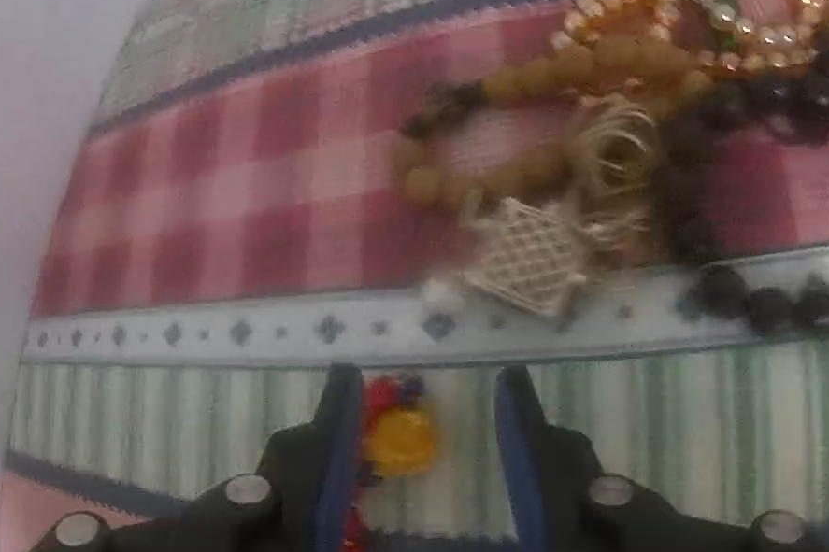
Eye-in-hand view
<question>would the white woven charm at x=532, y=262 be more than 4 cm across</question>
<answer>no</answer>
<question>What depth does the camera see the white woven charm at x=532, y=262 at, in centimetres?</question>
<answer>about 13.8 cm</answer>
